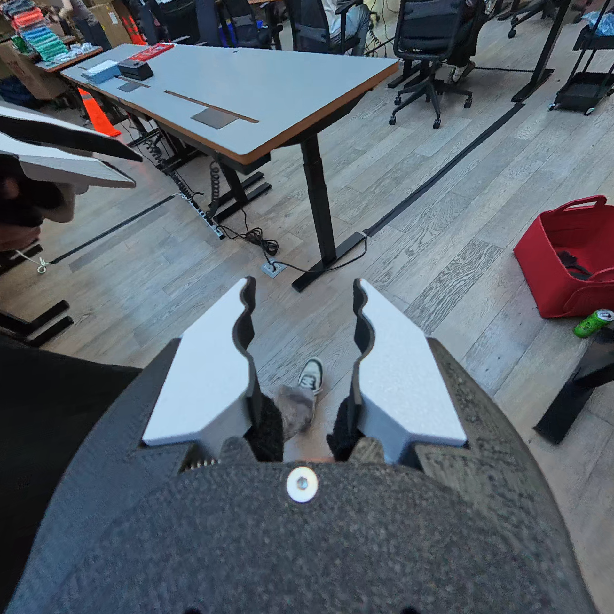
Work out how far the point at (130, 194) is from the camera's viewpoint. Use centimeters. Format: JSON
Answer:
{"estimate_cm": 264.2}
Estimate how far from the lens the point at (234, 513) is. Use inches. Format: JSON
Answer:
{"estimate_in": 1.8}
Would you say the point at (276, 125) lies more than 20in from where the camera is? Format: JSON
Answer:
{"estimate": true}
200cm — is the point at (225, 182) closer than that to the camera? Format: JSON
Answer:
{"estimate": false}
